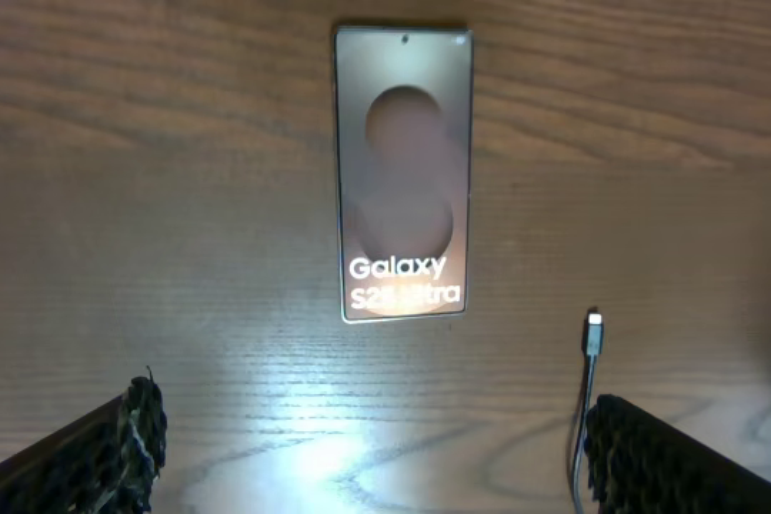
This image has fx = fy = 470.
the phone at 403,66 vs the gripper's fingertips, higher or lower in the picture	higher
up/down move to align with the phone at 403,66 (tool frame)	2 in up
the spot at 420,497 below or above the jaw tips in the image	below
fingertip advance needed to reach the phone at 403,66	8 in
